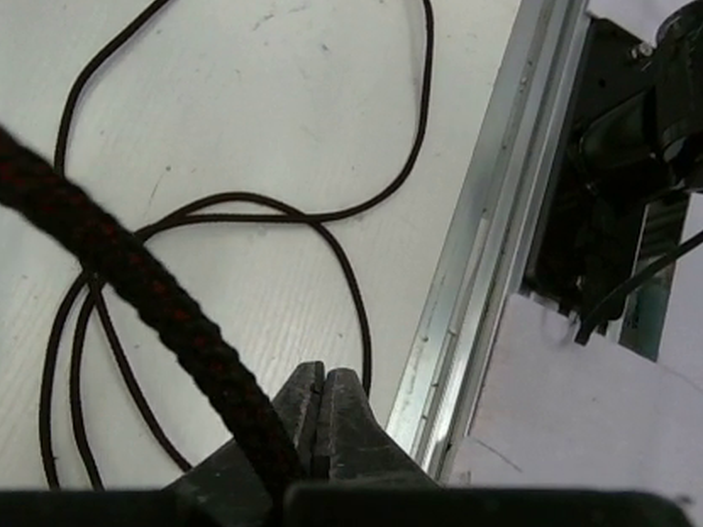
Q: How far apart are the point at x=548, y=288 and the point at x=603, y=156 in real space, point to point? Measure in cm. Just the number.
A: 8.5
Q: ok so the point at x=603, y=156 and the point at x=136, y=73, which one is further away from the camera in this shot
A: point at x=603, y=156
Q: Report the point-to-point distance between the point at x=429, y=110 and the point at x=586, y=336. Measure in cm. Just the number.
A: 16.3
